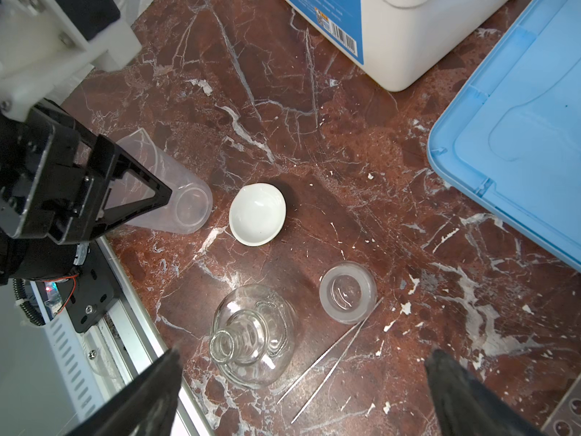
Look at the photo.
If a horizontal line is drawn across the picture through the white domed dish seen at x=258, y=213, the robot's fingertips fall below it.
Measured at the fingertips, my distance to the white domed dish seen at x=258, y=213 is 19.3 cm.
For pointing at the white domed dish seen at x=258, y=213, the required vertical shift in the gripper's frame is down.
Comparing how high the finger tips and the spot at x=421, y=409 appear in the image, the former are higher.
